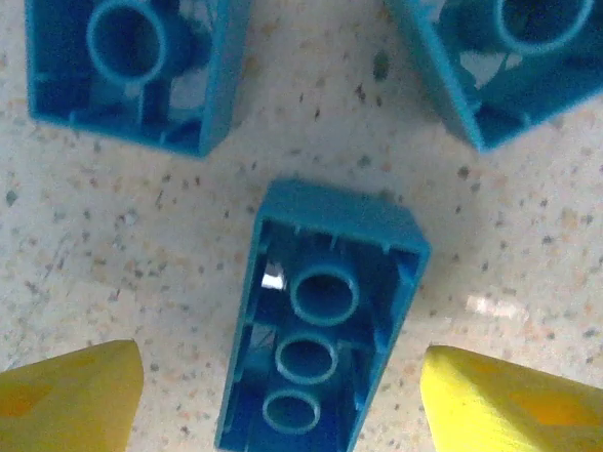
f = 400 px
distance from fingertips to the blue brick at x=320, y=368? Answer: 0.5 in
